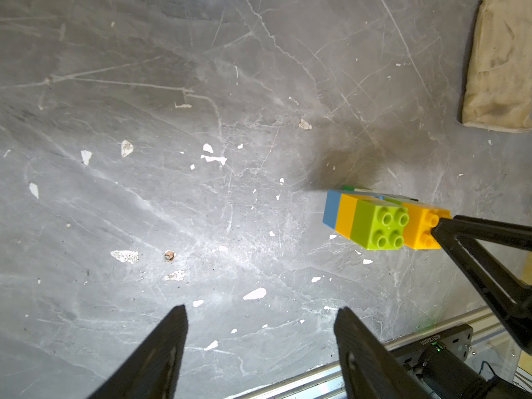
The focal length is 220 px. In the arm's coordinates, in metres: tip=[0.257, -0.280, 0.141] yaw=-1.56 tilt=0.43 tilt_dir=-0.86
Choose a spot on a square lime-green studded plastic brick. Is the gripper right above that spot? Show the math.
Square lime-green studded plastic brick: at (380, 219)
Where the gripper would land: (212, 223)
Error right in the image ≈ 0.117 m
Error up in the image ≈ 0.017 m
Image right, in the arm's axes = (cos(yaw), sin(yaw)) = (cos(-1.56), sin(-1.56)) = (0.011, -1.000)
Image up, in the arm's axes = (-sin(yaw), cos(yaw)) = (1.000, 0.011)
Move = error right × image right + error up × image up = 0.117 × (0.011, -1.000) + 0.017 × (1.000, 0.011) = (0.018, -0.117) m
Goal = tip + move = (0.257, -0.280) + (0.018, -0.117) = (0.275, -0.397) m
Distance to move = √(0.018² + (-0.117)²) = 0.118 m
Lined up (within 0.02 m)? 0.118 ≥ 0.02, so no
